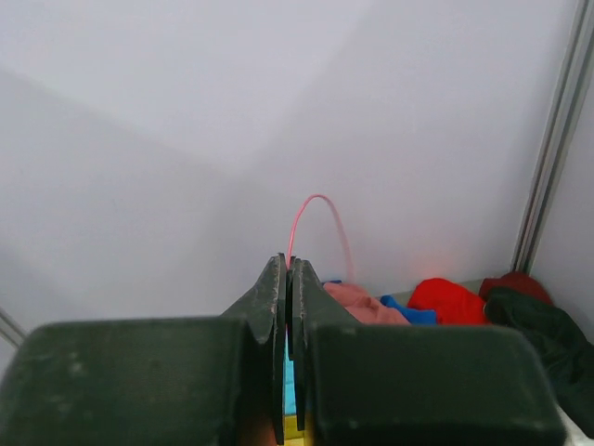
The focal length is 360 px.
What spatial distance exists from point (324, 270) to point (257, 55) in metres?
0.467

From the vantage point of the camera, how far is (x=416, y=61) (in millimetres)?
554

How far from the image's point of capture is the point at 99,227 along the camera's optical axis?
0.707 m

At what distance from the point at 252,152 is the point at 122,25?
26.1 centimetres

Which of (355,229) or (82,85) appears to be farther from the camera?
(355,229)

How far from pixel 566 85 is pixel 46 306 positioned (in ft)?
3.688

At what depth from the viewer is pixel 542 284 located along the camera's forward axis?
0.772 metres

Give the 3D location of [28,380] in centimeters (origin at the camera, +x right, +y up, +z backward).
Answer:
(-2.3, -1.4, -3.1)

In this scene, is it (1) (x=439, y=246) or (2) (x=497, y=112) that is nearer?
(2) (x=497, y=112)

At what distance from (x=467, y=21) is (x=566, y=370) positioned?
21.22 inches

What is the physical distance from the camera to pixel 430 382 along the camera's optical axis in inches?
1.22

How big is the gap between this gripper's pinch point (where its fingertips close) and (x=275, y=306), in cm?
5.9

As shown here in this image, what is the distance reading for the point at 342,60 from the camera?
1.799 ft

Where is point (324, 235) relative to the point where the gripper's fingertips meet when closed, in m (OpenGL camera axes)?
(0.056, -0.009, -0.606)

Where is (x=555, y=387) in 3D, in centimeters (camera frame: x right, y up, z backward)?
(38.1, -24.5, -53.3)

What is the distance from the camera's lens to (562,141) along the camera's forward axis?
2.033 feet

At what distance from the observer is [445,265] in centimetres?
82.8

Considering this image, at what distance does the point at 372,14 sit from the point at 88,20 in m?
0.395

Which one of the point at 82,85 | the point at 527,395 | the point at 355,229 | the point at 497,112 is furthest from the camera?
the point at 355,229

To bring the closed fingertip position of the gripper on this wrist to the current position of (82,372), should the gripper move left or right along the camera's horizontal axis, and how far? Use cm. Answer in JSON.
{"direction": "left", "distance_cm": 1.6}

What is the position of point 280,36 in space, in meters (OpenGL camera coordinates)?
(-0.026, 0.268, -0.523)

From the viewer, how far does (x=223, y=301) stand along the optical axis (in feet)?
2.813

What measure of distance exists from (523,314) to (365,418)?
0.687 m

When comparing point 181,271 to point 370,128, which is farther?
point 181,271

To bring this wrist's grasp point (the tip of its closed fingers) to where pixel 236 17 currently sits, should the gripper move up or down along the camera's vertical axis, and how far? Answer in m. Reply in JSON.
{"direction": "up", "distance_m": 0.304}

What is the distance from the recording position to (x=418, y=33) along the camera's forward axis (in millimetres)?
531

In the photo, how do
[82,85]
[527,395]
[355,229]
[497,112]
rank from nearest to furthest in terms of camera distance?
1. [527,395]
2. [82,85]
3. [497,112]
4. [355,229]
